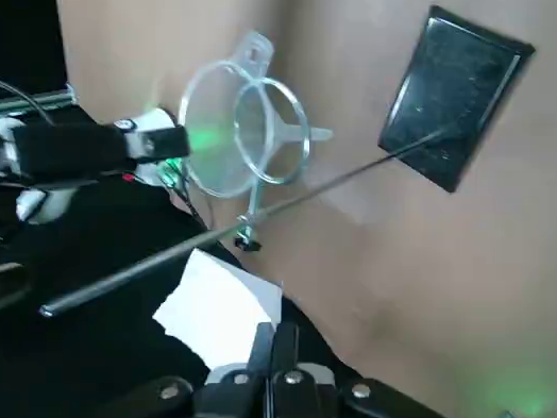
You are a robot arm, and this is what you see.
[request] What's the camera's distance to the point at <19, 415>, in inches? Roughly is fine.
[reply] 29 inches
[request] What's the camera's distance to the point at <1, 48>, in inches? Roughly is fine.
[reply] 54 inches
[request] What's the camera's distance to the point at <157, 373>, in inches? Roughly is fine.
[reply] 33 inches
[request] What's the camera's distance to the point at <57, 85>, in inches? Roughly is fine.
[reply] 61 inches
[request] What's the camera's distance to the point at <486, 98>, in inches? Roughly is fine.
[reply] 19 inches
